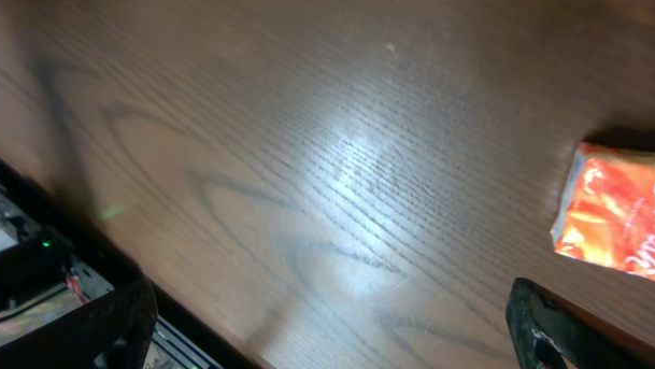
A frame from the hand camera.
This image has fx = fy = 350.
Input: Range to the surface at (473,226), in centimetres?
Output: That's 20.8 cm.
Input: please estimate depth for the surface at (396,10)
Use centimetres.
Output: 18.4 cm.
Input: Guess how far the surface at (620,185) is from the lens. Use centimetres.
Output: 14.6 cm.
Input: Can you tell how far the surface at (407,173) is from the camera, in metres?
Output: Roughly 0.214 m from the viewpoint.
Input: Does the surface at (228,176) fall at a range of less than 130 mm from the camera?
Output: no
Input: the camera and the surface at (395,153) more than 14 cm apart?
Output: yes
